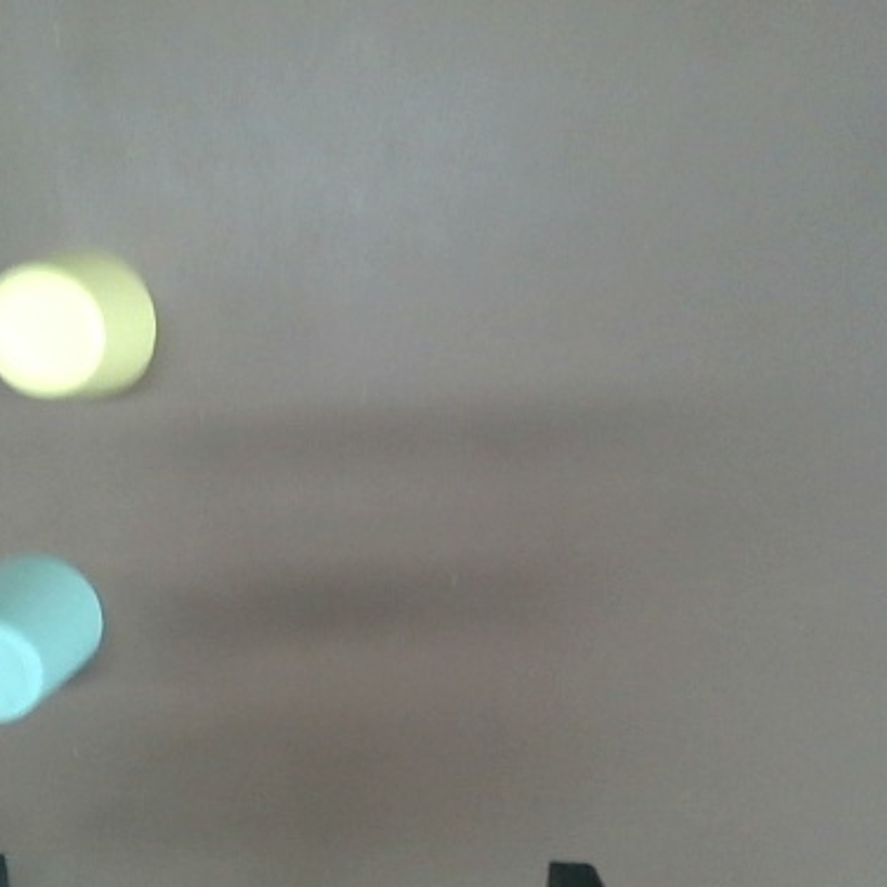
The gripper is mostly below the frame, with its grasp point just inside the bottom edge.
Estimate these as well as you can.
the yellow cup at (67,322) depth along approach from the gripper tips (metres): 0.26
